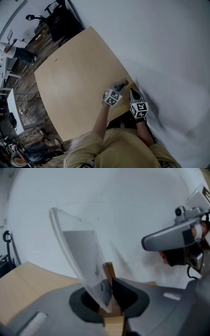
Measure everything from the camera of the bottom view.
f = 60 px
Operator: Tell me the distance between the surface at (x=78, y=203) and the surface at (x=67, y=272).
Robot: 298mm
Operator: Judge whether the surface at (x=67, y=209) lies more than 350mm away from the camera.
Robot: No
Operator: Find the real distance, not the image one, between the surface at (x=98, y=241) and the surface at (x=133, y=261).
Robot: 143mm
